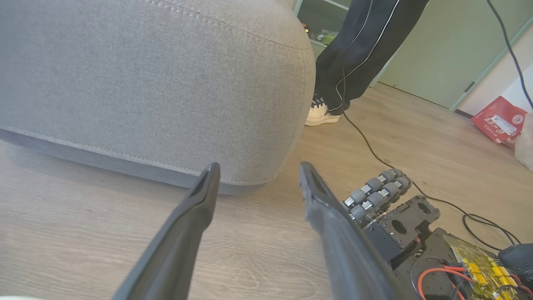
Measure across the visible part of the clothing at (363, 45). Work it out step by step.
Real span ≈ 20.6 cm
Edge pixels: (340, 29), (386, 61)
Span in pixels = √((386 - 340)² + (61 - 29)²) = 56 px
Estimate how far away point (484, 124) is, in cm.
177.1
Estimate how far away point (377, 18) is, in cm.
62.9
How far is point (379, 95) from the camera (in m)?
1.61
